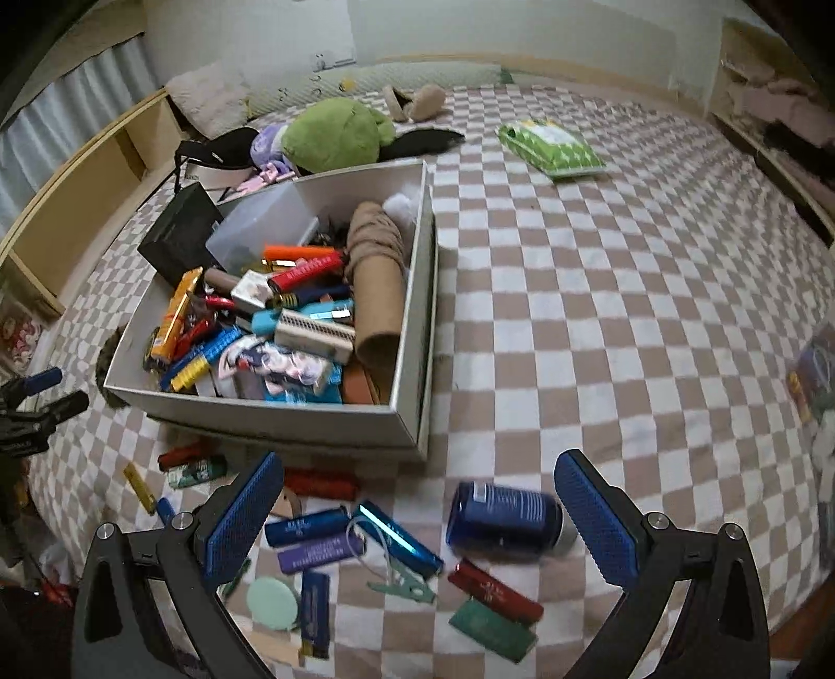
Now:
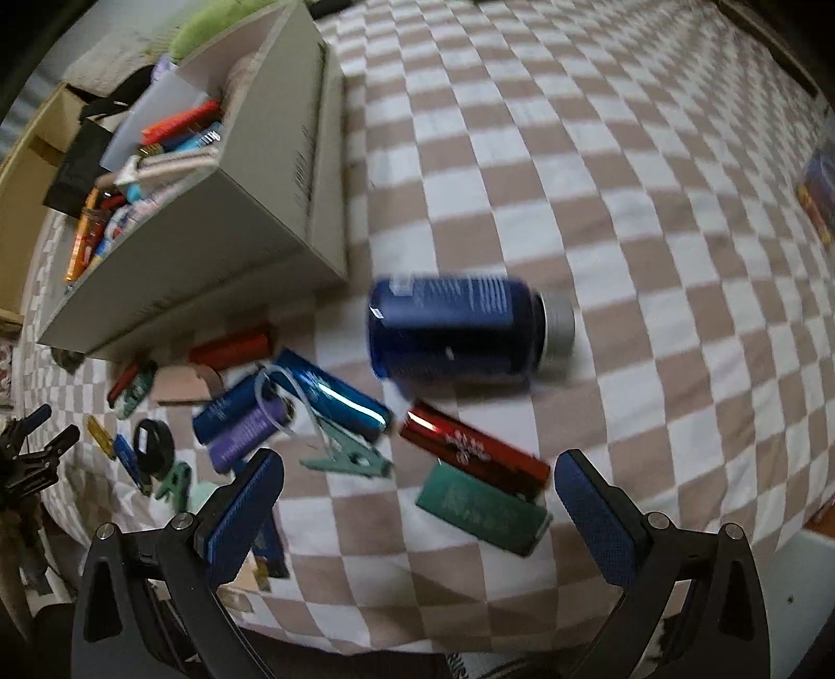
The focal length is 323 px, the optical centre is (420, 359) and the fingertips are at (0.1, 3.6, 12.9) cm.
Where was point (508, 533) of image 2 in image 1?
[508, 647]
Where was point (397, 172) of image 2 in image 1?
[476, 379]
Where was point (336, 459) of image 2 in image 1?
[398, 587]
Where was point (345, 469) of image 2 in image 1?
[401, 593]
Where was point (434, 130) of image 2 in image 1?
[509, 343]
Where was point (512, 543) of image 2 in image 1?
[509, 653]
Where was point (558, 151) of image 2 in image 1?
[597, 379]
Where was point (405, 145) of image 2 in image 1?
[485, 351]
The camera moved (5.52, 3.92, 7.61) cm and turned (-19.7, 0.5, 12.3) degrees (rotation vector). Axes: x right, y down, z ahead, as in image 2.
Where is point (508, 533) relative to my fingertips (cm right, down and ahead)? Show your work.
Same point in image 1: (508, 647)
Lens distortion: too large to triangulate
Estimated depth ≈ 14.2 cm
Right of the camera ≈ 4.4 cm
Down from the camera ≈ 8.8 cm
Offset = (right, down, depth) − fingertips = (4.4, 8.8, 14.2) − (0.1, 3.6, 12.9) = (4.3, 5.2, 1.3) cm
Would closing now pinch that exact spot? no
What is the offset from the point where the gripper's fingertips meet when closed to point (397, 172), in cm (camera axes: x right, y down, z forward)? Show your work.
Same point in image 1: (476, 379)
Lens distortion: too large to triangulate
Estimated depth ≈ 19.4 cm
Right of the camera ≈ -1.6 cm
Down from the camera ≈ -12.7 cm
Offset = (right, down, depth) − fingertips = (-1.6, -12.7, 19.4) − (0.1, 3.6, 12.9) = (-1.7, -16.3, 6.5) cm
Would closing now pinch that exact spot? no
